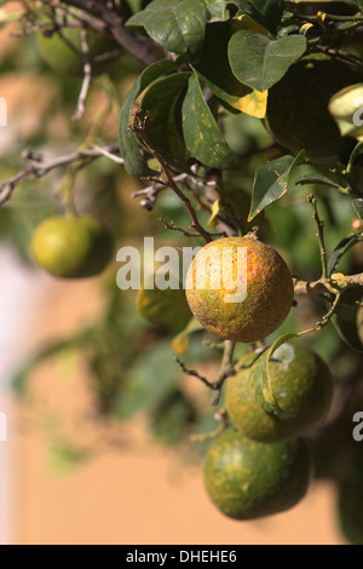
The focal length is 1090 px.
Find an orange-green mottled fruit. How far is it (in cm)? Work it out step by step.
Position in the image: (258, 288)
Endpoints: (194, 259), (284, 319)
Span in pixels = √((284 − 194)² + (319 − 259)²) = 108 px
Physical span ≈ 6.2 cm
Distance from the camera = focal length × physical span / span in pixels = 1090 × 6.2 / 108 = 62.6 cm
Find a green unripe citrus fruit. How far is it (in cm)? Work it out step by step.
Position in the image: (255, 475)
Endpoints: (203, 476), (310, 475)
Span in pixels = √((310 − 203)² + (476 − 475)²) = 107 px
Physical span ≈ 7.8 cm
Distance from the camera = focal length × physical span / span in pixels = 1090 × 7.8 / 107 = 79.5 cm
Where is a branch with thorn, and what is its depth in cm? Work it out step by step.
Position in the image: (167, 174)
Endpoints: (134, 113), (208, 242)
Span in pixels = √((208 − 134)² + (242 − 113)²) = 149 px
Physical span ≈ 8.8 cm
Distance from the camera = focal length × physical span / span in pixels = 1090 × 8.8 / 149 = 64.4 cm
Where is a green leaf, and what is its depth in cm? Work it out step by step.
Position in the image: (126, 118)
Endpoints: (127, 171), (153, 63)
Span in pixels = √((153 − 127)² + (171 − 63)²) = 111 px
Physical span ≈ 6.9 cm
Distance from the camera = focal length × physical span / span in pixels = 1090 × 6.9 / 111 = 67.8 cm
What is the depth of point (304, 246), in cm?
99.5
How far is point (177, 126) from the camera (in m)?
0.699
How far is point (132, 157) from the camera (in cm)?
67.5
